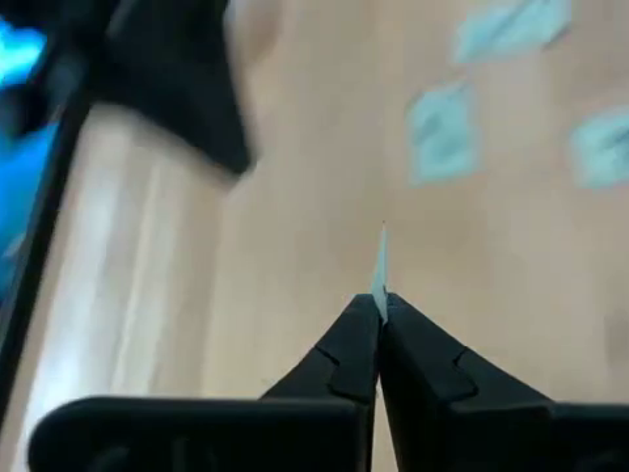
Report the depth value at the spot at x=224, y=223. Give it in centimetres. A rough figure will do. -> Roughly 33 centimetres
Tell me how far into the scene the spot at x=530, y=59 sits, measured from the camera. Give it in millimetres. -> Roughly 246 millimetres
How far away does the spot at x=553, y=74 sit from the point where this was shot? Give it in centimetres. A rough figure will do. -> Roughly 24 centimetres
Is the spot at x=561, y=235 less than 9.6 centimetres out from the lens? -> No
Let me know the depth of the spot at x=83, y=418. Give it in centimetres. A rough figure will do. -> Roughly 4 centimetres
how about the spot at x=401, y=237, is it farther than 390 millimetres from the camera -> No
